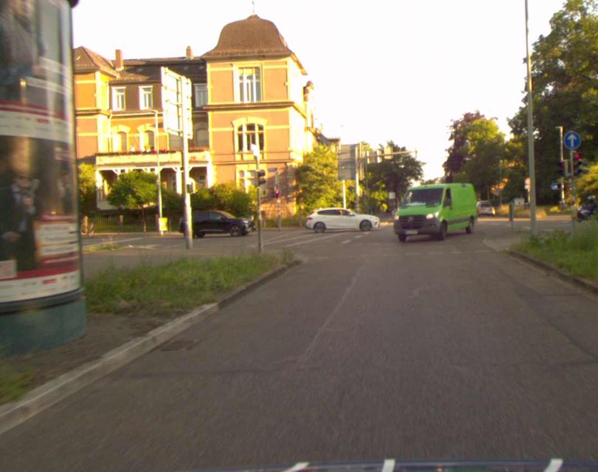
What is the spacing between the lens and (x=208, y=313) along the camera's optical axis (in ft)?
26.9

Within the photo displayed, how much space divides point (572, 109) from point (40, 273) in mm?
56213

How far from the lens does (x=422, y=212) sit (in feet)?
62.9

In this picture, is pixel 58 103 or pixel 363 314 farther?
pixel 363 314

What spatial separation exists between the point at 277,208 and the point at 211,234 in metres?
13.1

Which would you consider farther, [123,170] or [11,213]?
[123,170]

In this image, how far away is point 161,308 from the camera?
823 centimetres

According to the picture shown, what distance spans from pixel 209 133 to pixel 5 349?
43151mm

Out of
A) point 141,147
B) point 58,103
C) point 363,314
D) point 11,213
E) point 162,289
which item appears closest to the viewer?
point 11,213

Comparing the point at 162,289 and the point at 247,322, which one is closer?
the point at 247,322

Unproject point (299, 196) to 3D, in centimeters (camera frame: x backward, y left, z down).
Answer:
(-4591, -48, -365)

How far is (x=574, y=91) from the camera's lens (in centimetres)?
4904

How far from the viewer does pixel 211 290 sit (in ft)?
32.2

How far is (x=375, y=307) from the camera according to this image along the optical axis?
320 inches

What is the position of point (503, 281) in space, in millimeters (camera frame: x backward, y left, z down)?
(-9625, -4261, 947)

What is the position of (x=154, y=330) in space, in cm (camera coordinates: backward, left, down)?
(-722, 185, 127)

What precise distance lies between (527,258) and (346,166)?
28.2 m

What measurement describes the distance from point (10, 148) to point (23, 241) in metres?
0.96

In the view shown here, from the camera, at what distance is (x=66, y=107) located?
654cm

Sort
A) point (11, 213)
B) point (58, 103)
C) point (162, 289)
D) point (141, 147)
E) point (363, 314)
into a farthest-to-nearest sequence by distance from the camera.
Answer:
point (141, 147), point (162, 289), point (363, 314), point (58, 103), point (11, 213)

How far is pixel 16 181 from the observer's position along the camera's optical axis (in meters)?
5.72

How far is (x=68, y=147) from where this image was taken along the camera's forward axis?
6.58 meters

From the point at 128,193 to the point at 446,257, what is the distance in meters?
33.5
